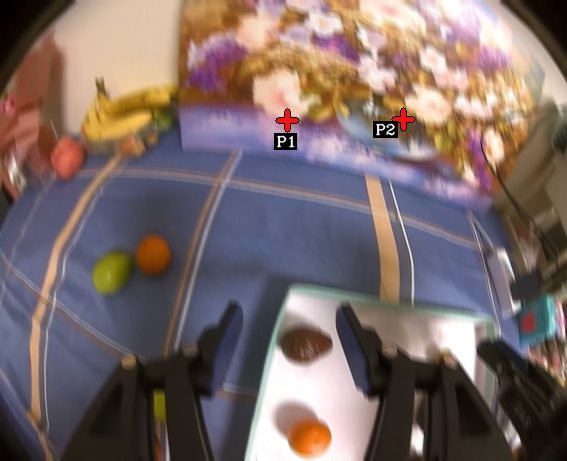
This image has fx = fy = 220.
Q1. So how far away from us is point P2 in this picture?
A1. 22.9 centimeters

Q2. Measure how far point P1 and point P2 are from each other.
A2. 16.4 centimeters

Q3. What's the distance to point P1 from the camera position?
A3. 25.7 centimeters

